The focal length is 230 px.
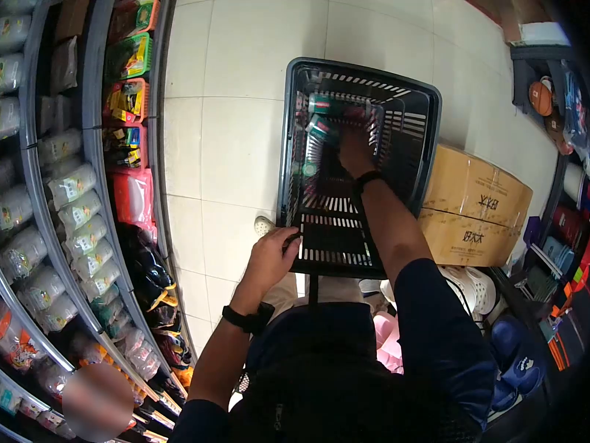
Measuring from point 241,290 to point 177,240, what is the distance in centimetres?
126.8

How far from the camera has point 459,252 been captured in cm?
56.0

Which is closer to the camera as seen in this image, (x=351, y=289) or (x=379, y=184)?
(x=379, y=184)

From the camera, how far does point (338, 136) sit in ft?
1.883

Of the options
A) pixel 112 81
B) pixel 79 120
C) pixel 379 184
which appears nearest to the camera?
pixel 379 184

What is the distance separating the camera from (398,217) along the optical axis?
0.374 m

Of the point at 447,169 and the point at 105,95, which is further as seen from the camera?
the point at 105,95

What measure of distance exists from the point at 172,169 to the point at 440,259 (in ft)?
4.576

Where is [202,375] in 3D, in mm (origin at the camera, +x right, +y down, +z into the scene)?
(-152, 279, 310)

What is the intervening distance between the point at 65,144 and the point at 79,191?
22.0cm

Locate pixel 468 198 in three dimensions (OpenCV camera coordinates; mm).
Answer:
(480, -55, 485)

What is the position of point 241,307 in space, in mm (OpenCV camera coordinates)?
(-89, 150, 367)

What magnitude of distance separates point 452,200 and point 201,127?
1.178 metres

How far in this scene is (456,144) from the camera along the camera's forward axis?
1.052 metres

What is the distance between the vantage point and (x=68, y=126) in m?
0.498

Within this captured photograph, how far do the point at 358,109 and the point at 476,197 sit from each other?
1.368 feet

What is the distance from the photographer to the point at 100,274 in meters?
0.757

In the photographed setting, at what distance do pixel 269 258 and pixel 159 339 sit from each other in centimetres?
203.3

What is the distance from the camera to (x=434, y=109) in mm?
360

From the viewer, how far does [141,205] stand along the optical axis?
3.450 ft

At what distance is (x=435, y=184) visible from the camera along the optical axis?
47.4 centimetres

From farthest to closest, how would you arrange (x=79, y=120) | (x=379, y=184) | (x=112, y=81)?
(x=112, y=81) > (x=79, y=120) > (x=379, y=184)
